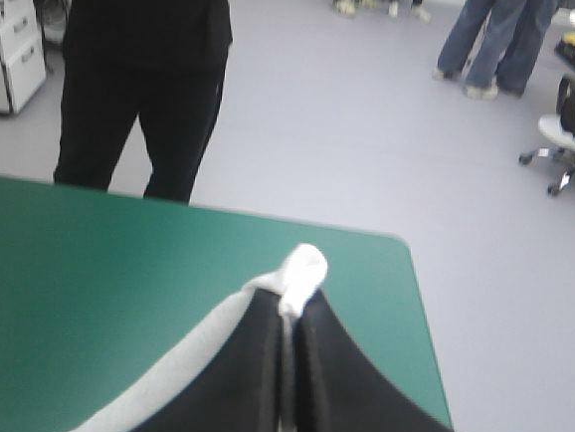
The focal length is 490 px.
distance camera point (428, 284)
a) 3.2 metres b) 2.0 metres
b
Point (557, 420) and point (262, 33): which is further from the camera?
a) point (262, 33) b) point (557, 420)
a
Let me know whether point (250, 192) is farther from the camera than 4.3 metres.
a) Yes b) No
b
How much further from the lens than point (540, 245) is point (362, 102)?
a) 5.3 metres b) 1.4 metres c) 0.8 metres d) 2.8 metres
c
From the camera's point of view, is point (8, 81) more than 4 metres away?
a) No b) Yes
a
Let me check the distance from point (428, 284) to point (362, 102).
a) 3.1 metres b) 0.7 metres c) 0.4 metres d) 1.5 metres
d
